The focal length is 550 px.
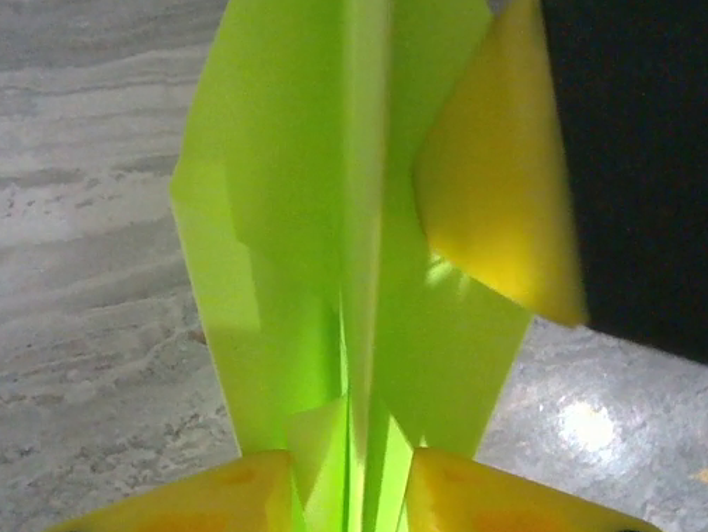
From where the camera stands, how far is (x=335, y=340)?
0.084 m

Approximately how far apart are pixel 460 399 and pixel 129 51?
0.090 metres

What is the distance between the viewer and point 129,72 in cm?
10.7

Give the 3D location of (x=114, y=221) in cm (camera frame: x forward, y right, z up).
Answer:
(10.7, -4.7, 0.9)

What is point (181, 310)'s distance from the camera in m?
0.110

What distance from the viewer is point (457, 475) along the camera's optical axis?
7.8 centimetres

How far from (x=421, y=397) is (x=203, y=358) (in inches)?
1.93

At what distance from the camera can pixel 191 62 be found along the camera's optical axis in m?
0.109

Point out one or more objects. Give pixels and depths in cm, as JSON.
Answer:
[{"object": "paper plane", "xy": [318, 202], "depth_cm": 8.3}, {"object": "desk", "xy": [38, 216], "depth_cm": 10.4}]

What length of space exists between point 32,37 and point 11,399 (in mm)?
70

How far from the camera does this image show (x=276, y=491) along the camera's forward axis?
0.253 ft

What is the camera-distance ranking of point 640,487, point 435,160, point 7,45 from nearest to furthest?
1. point 435,160
2. point 7,45
3. point 640,487

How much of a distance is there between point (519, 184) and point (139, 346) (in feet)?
0.269

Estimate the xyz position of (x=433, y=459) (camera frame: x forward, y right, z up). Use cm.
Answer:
(8.3, 1.2, -2.9)

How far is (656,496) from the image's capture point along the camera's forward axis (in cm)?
13.5

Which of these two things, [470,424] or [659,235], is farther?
[470,424]

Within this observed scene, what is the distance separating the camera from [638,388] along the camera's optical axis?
133mm

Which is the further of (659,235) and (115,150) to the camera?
(115,150)
